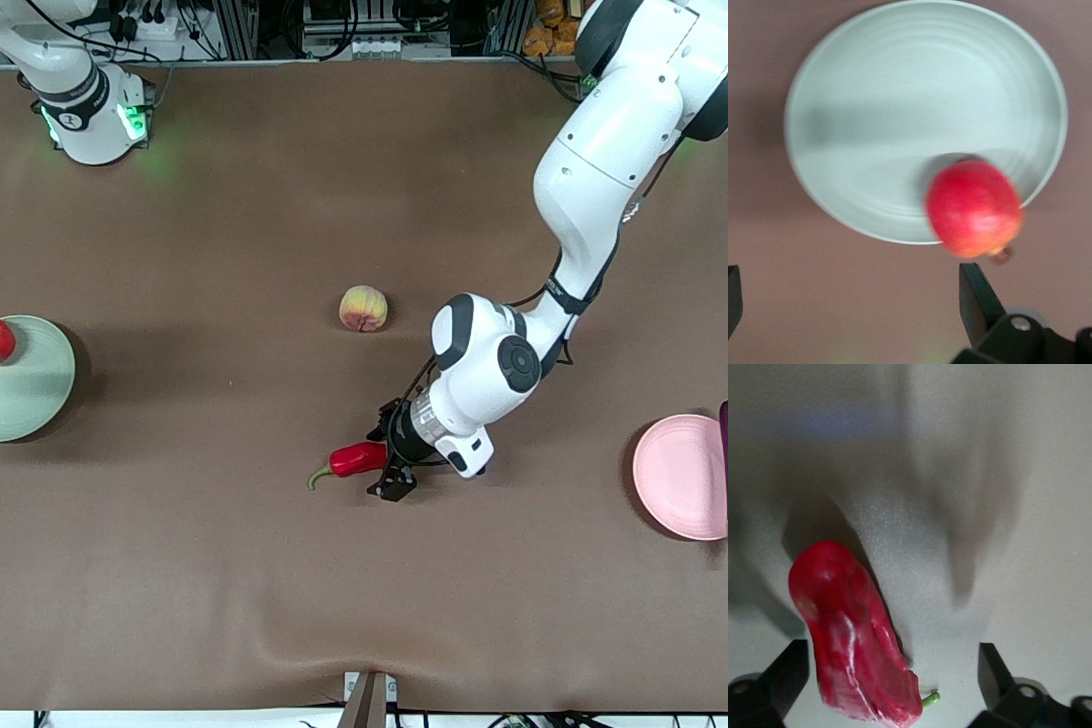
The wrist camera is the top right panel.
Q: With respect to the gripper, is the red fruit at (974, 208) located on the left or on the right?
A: The answer is right.
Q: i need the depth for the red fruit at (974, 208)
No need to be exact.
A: The red fruit at (974, 208) sits about 28 centimetres away.
